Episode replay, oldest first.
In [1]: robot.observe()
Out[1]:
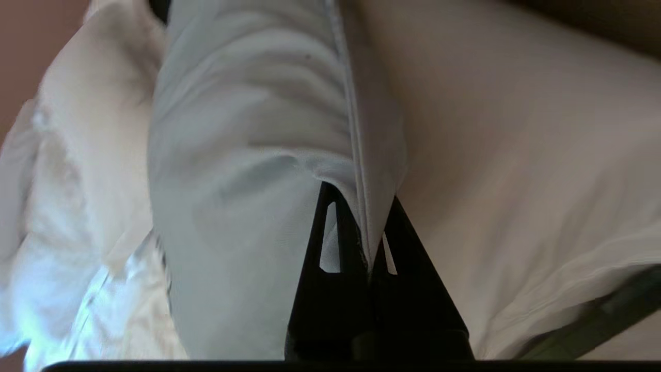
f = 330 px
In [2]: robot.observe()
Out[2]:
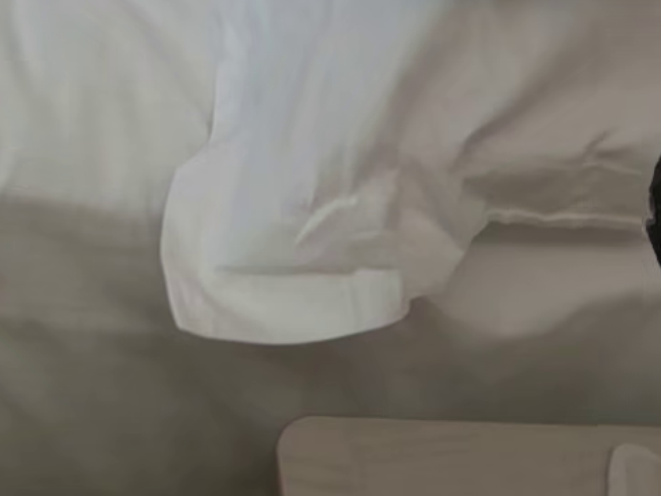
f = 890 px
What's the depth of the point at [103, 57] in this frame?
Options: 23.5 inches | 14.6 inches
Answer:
14.6 inches
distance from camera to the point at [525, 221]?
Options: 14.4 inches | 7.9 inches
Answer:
14.4 inches
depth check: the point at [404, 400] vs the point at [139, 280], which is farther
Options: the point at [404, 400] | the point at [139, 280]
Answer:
the point at [404, 400]
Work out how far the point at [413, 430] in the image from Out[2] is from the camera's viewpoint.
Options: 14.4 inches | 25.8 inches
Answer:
14.4 inches
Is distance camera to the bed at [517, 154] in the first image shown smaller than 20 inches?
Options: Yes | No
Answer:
Yes
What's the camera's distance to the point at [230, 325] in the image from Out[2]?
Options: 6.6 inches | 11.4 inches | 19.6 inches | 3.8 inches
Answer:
11.4 inches
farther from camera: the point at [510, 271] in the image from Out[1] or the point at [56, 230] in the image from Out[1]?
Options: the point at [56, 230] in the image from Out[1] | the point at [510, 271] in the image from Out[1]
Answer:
the point at [56, 230] in the image from Out[1]
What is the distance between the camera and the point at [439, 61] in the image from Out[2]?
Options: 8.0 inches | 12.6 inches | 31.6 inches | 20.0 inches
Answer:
12.6 inches
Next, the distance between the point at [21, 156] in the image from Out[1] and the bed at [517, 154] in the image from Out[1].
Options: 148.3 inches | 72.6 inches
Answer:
72.6 inches
